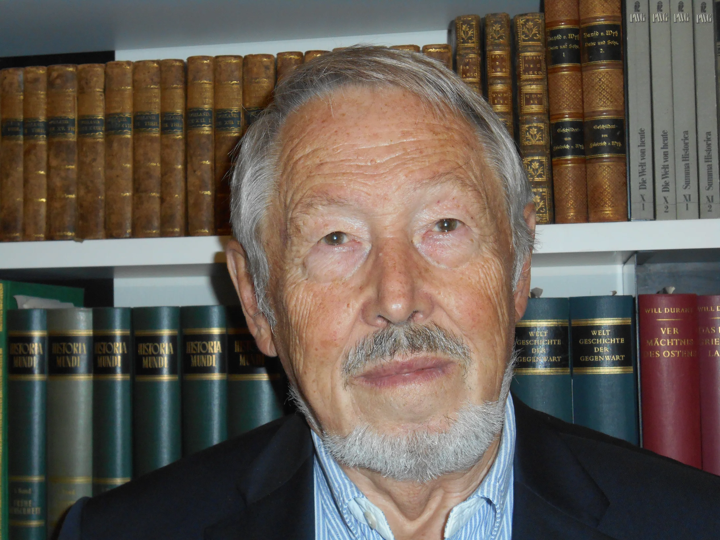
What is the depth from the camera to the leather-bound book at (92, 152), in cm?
108.0
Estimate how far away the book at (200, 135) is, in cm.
106.4
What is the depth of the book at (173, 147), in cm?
106.7
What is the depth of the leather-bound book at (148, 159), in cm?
107.1
